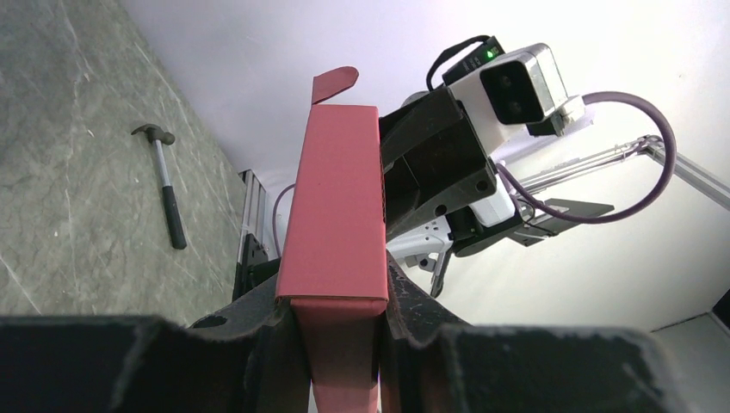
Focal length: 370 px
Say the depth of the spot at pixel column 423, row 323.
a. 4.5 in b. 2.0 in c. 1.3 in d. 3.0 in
d
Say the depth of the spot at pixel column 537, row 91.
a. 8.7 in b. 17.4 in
a
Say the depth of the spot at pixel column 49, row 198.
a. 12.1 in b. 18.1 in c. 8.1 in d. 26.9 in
a
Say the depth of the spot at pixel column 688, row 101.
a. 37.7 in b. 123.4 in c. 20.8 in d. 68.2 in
a
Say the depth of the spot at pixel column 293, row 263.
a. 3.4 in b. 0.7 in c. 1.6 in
a
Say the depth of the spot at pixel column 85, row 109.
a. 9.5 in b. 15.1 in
b
